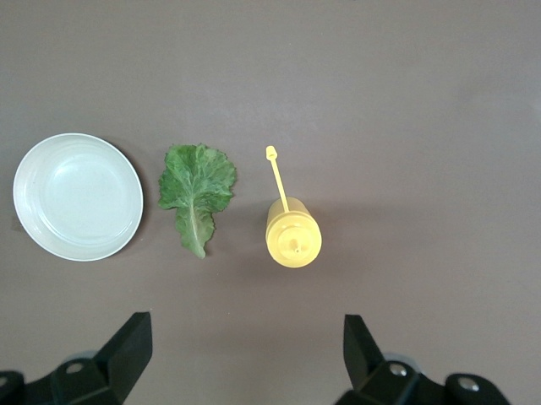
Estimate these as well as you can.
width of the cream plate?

Best guess: 196 mm.

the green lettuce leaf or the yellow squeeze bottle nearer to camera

It looks like the yellow squeeze bottle is nearer.

